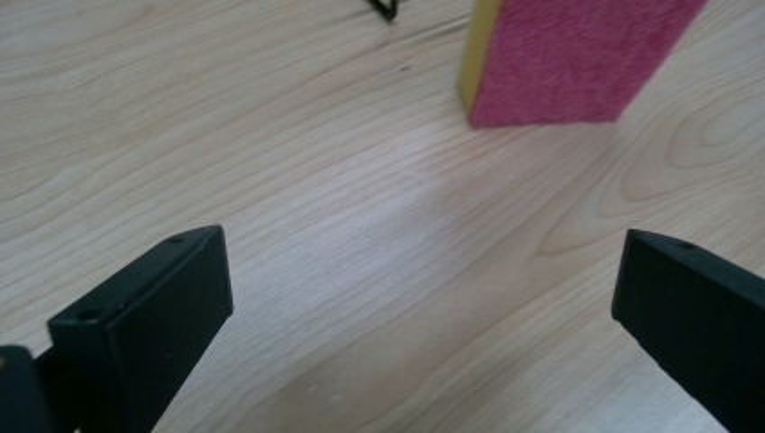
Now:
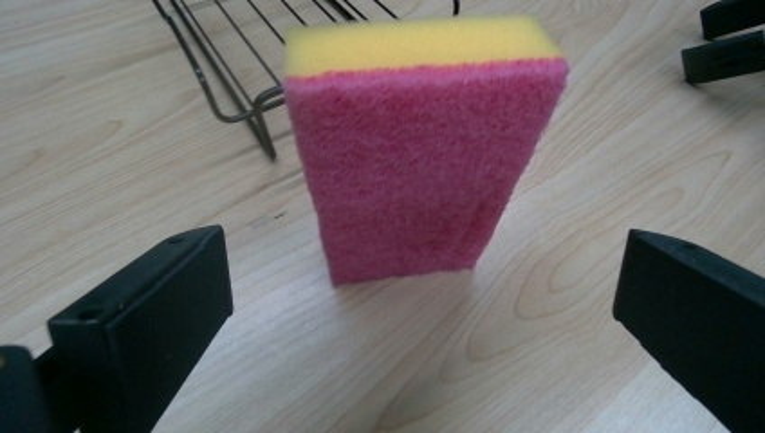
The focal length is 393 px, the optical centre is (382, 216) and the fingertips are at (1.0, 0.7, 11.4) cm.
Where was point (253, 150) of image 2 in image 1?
[368, 13]
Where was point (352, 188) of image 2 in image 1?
out of view
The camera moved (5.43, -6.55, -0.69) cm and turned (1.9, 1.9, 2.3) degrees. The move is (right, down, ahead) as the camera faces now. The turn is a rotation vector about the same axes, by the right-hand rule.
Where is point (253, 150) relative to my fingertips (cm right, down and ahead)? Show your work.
In image 1: (368, 13)
Lens distortion: small
With the camera's turn undone = (368, 13) rotated by (-1.9, -1.9, -2.3) degrees = (348, 30)
Disparity in y = 30 − 150 = -120 px
Pixels from centre = 30 − 216 = -186 px
Depth = (focal length × move down − pixels from centre × move ahead) / disparity = (393 × (-6.55) − (-186) × (-0.69)) / (-120) = (-2574.15 − 128.34) / (-120) = -2702.49 / (-120) = 22.5 cm
Right of the camera = (x − centre x) × depth / focal length = (253 − 382) × 22.5 / 393 = -7.4 cm
Down from the camera = (y − centre y) × depth / focal length = (150 − 216) × 22.5 / 393 = -3.8 cm
From the fingertips = (right, down, depth) − fingertips = (-7.4, -3.8, 22.5) − (1.0, 0.7, 11.4) = (-8.4, -4.5, 11.1) cm
Between the fingers? no
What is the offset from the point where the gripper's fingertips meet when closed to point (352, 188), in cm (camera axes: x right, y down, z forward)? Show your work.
In image 1: out of view, so can't triangulate
Depth by eye ≈ 11.7 cm
Right of the camera = (x − centre x) × depth / focal length = (352 − 382) × 11.7 / 393 = -0.9 cm
Down from the camera = (y − centre y) × depth / focal length = (188 − 216) × 11.7 / 393 = -0.8 cm
From the fingertips = (right, down, depth) − fingertips = (-0.9, -0.8, 11.7) − (1.0, 0.7, 11.4) = (-1.9, -1.5, 0.3) cm
Between the fingers? maybe
